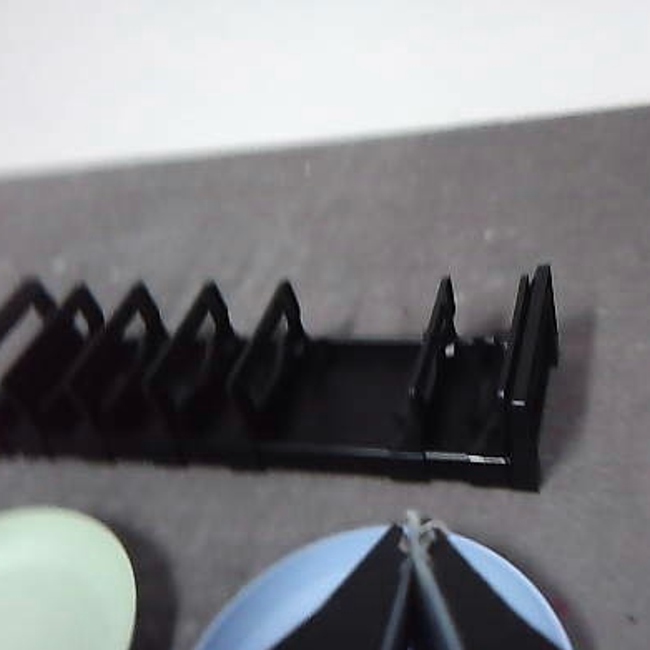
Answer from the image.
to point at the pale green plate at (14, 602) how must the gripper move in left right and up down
Just 25.0 cm to the left and 21.5 cm down.
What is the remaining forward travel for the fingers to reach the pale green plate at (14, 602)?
Estimated 27.3 cm.
